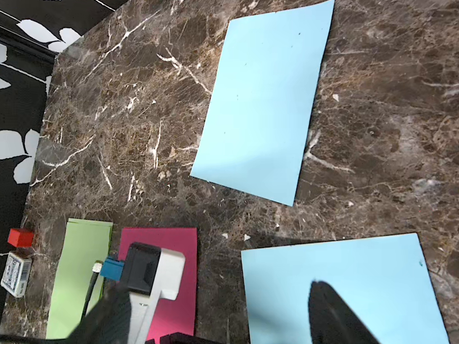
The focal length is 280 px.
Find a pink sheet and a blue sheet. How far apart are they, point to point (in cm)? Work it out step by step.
Pink sheet: pixel (173, 319), depth ≈ 33.2 cm
Blue sheet: pixel (249, 157), depth ≈ 32.4 cm
Difference in the image plane ≈ 19.9 cm
Depth difference = 33.2 − 32.4 = 0.8 cm
Straight-line distance = √(difference in the image plane² + depth difference²) = √(19.9² + 0.8²) = 19.9 cm
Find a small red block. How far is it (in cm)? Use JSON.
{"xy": [22, 237], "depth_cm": 60.4}
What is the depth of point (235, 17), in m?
0.40
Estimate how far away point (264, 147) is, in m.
0.32
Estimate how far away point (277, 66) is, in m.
0.33
